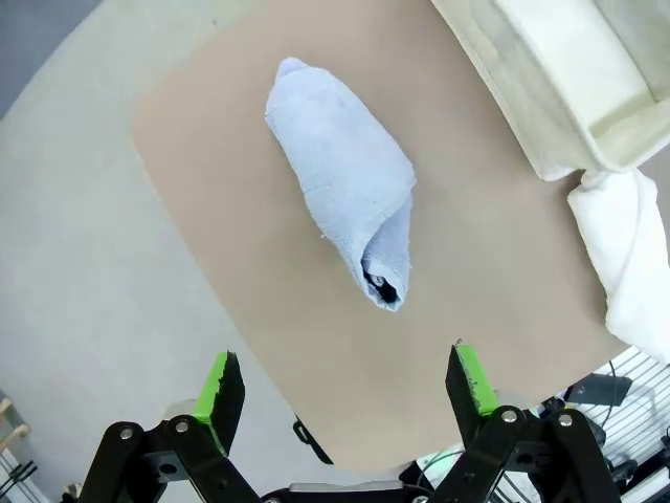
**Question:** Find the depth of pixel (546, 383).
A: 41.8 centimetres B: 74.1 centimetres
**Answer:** A: 41.8 centimetres

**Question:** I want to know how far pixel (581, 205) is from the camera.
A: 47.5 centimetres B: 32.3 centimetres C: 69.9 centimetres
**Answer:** B: 32.3 centimetres

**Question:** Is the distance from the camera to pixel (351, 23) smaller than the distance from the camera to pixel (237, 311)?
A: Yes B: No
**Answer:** A: Yes

